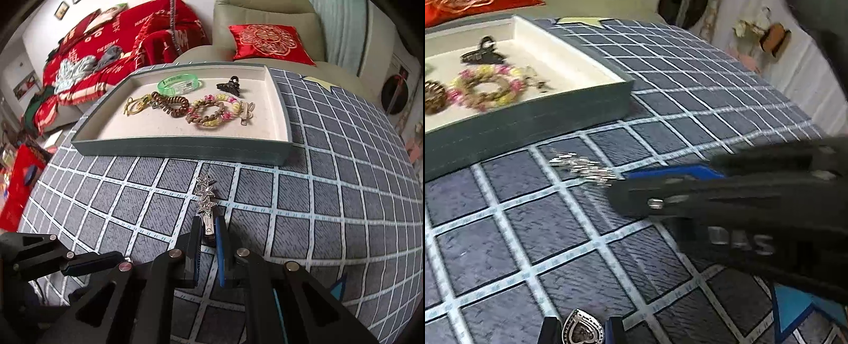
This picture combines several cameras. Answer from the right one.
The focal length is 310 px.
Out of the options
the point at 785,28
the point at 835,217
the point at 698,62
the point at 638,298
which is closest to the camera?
the point at 835,217

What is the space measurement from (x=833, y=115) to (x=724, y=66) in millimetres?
1976

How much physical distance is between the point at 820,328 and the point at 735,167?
4.72 inches

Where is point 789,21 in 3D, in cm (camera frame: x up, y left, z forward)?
(112.1, -110.5, 183.0)

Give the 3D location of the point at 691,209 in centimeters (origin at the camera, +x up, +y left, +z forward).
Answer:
(-1.1, -1.7, 9.4)

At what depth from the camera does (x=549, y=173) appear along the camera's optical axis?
0.181 m

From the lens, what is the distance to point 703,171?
0.474 feet

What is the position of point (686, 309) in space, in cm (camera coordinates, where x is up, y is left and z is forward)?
(-6.6, -2.7, 14.0)

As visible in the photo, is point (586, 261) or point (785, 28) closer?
point (586, 261)

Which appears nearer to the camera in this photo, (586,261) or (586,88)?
(586,261)

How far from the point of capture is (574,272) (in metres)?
0.137

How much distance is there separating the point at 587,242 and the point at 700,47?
1.549 feet

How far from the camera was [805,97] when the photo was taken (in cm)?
201.0

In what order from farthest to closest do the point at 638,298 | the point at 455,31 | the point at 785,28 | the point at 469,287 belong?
the point at 785,28
the point at 455,31
the point at 638,298
the point at 469,287

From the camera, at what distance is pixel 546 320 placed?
10.3 centimetres

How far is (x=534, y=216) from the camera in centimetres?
15.5

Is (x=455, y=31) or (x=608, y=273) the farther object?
(x=455, y=31)

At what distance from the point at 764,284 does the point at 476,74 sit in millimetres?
274

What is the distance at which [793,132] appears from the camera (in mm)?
364

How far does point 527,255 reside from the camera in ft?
0.447

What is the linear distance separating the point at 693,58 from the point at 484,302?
1.436 ft

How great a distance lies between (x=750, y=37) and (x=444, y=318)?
7.755ft

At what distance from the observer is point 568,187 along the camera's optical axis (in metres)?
0.176
